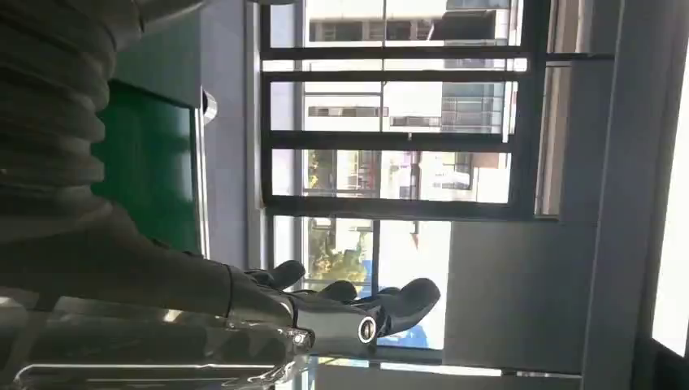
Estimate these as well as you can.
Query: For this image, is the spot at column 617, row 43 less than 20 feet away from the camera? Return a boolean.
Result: True
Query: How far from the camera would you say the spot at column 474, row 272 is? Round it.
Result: Approx. 8 feet
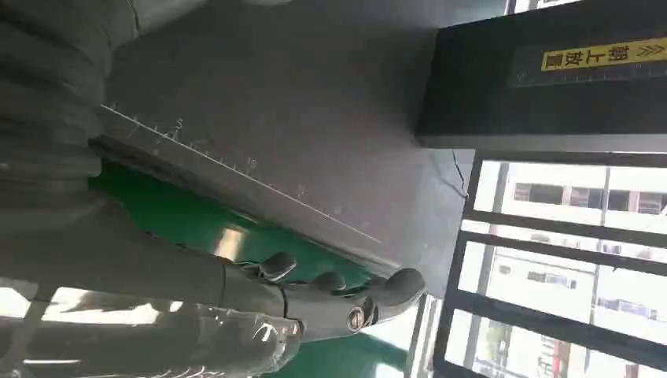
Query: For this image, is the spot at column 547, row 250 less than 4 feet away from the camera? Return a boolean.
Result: False
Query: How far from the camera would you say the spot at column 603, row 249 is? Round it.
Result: Approx. 7 feet
